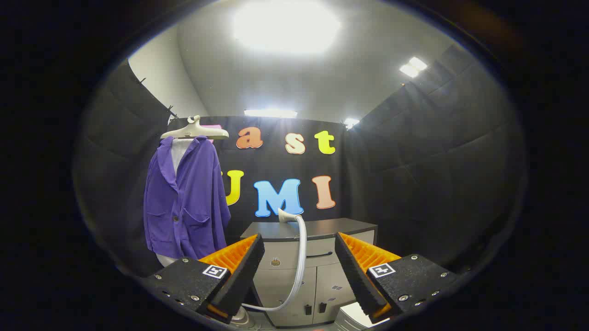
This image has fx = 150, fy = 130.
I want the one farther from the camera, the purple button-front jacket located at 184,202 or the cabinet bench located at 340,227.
cabinet bench
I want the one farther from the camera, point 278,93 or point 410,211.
point 278,93
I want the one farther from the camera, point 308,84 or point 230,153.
point 308,84
